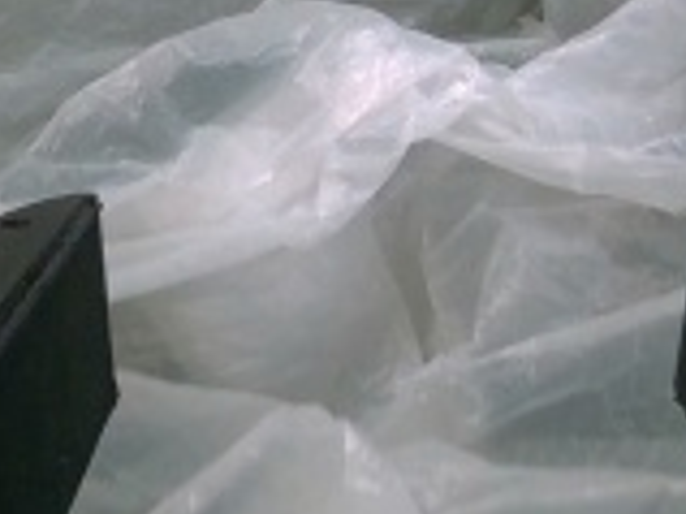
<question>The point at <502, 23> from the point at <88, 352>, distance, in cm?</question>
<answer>Approximately 17.1 centimeters.</answer>
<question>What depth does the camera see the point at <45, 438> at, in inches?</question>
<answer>Roughly 3.5 inches from the viewpoint.</answer>
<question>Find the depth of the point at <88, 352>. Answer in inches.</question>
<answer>It's roughly 4.0 inches from the lens.</answer>
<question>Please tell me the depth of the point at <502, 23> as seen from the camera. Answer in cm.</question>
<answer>About 24.2 centimeters from the camera.</answer>
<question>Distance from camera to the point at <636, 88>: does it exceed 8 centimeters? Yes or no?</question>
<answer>Yes</answer>
